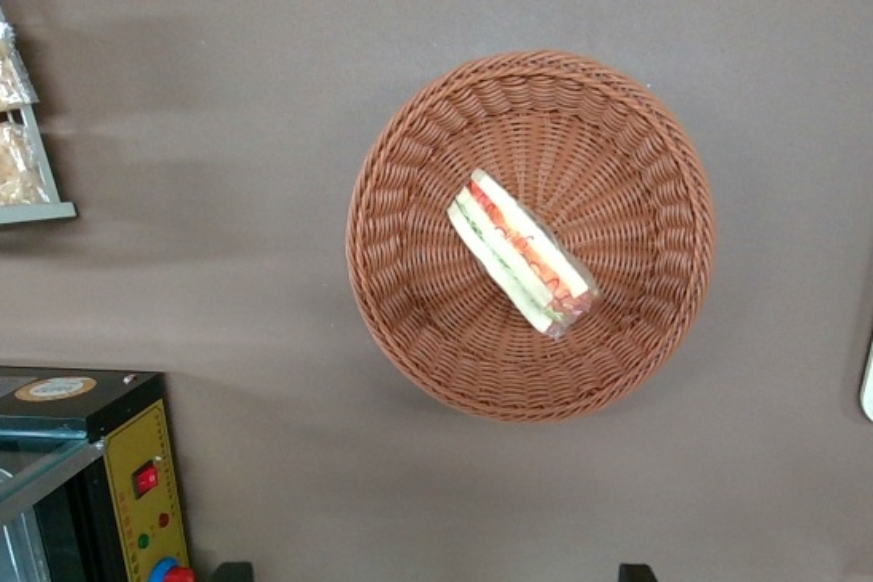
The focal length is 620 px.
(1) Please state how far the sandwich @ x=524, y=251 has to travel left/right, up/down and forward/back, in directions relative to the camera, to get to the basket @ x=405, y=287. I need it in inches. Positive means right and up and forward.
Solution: [-3.9, -0.5, +3.7]
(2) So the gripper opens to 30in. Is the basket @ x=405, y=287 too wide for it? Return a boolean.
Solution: False
